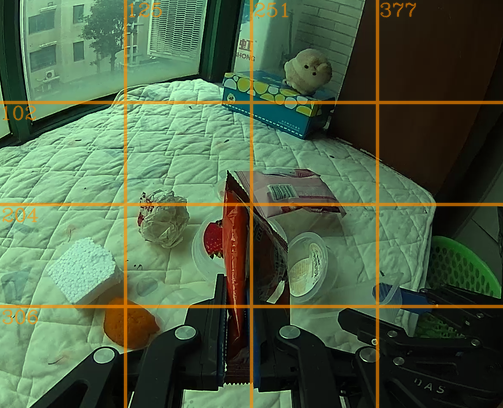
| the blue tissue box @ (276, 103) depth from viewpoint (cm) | 51.0 |
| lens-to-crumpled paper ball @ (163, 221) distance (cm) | 24.3 |
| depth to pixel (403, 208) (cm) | 41.1 |
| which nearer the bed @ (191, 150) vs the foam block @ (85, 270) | foam block |
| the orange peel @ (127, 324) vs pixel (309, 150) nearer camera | orange peel @ (127, 324) |
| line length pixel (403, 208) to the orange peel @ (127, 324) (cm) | 44.8 |
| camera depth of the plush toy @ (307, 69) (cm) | 44.8 |
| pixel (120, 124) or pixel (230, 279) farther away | pixel (120, 124) |
